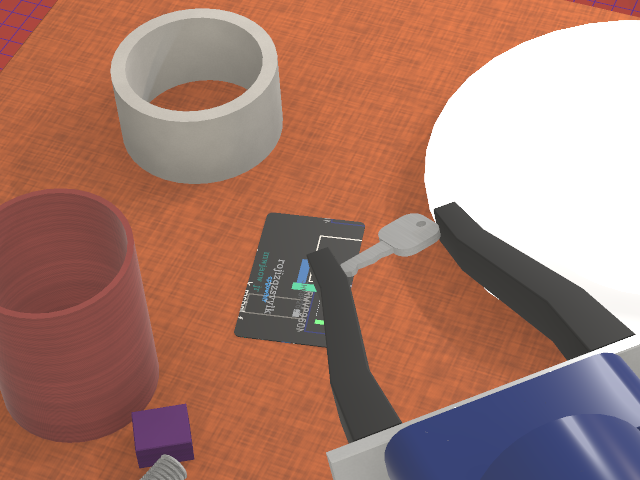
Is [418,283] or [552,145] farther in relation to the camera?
[552,145]

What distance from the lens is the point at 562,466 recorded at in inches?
18.30

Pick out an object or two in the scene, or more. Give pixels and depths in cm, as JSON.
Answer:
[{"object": "card", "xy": [288, 280], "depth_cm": 84.6}]

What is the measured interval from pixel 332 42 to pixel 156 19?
113mm

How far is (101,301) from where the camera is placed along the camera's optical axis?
0.722 meters

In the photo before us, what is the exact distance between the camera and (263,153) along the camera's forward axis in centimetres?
90.3

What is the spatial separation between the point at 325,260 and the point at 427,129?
0.313m

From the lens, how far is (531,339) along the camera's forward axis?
815 millimetres

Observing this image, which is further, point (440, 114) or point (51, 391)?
point (440, 114)

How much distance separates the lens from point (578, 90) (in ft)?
3.017

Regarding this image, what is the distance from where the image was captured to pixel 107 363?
0.751 metres

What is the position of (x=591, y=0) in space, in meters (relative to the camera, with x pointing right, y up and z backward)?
(0.403, 0.356, -2.406)

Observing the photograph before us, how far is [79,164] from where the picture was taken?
2.989 ft

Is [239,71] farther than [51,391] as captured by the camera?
Yes

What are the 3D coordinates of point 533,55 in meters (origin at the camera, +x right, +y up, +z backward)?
(0.122, 0.105, -0.925)

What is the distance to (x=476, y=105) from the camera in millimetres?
902

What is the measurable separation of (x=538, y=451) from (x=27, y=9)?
2084 mm

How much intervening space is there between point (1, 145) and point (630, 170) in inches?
13.92
